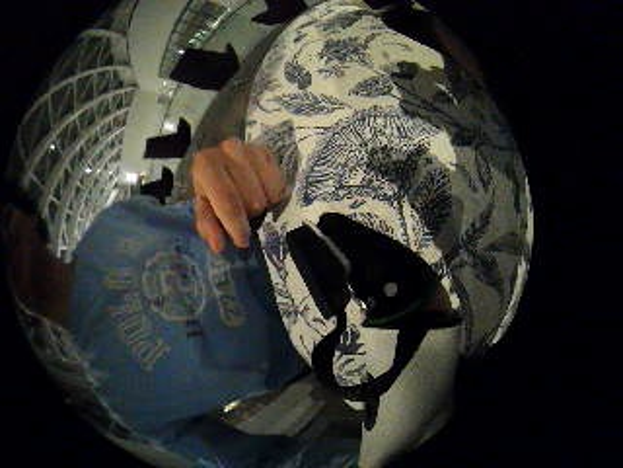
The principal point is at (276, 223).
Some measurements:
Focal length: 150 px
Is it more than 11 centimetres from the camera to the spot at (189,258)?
yes
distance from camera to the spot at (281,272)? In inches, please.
5.8 inches
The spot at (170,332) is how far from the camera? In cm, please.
14.9 centimetres
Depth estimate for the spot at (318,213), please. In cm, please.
12.4 centimetres
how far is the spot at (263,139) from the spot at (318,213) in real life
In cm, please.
12.7 centimetres
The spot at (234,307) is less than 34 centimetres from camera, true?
yes
